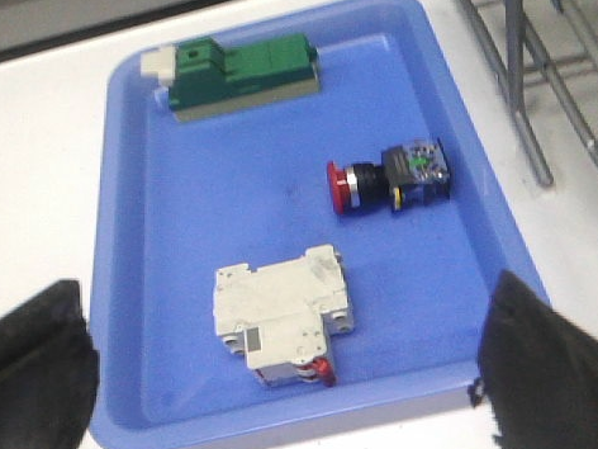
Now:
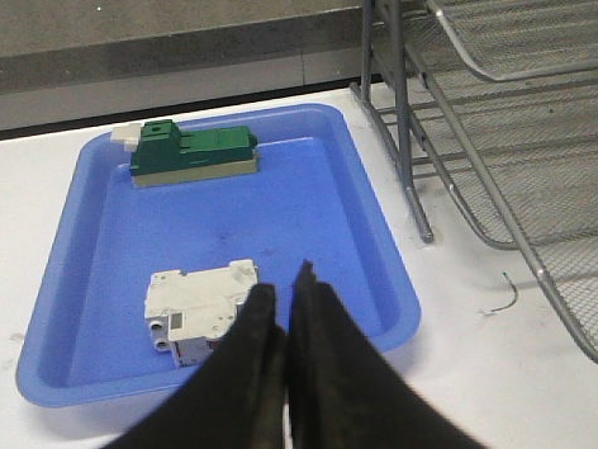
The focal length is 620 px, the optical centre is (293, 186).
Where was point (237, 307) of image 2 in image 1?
[323, 318]
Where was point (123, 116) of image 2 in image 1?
[149, 16]
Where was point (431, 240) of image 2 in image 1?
[550, 185]
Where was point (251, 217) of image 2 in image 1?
[320, 160]
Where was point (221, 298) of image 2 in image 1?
[302, 305]
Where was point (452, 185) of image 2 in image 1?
[592, 138]
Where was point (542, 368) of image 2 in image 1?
out of view
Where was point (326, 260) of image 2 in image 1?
[418, 221]
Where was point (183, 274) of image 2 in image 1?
[252, 270]
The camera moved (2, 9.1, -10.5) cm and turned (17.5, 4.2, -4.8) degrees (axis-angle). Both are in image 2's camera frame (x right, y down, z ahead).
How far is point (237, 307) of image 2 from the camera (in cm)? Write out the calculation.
Same point in image 1: (323, 318)
Lens distortion: small
Corrected for the turn = (323, 318) rotated by (-17.5, -4.2, 4.8) degrees = (257, 537)
Disparity in y = 537 − 307 = 230 px
Pixels from centre = 537 − 186 = 351 px
Depth = (focal length × move down − pixels from centre × move ahead) ÷ disparity = (620 × 9.1 − 351 × (-10.5)) ÷ 230 = (5642 − (-3685.5)) ÷ 230 = 9327.5 ÷ 230 = 40.6 cm
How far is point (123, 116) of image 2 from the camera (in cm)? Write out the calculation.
Same point in image 1: (149, 16)
Lens distortion: small
Corrected for the turn = (149, 16) rotated by (-17.5, -4.2, 4.8) degrees = (113, 195)
Disparity in y = 195 − 116 = 79 px
Pixels from centre = 195 − 186 = 9 px
Depth = (focal length × move down − pixels from centre × move ahead) ÷ disparity = (620 × 9.1 − 9 × (-10.5)) ÷ 79 = (5642 − (-94.5)) ÷ 79 = 5736.5 ÷ 79 = 72.6 cm
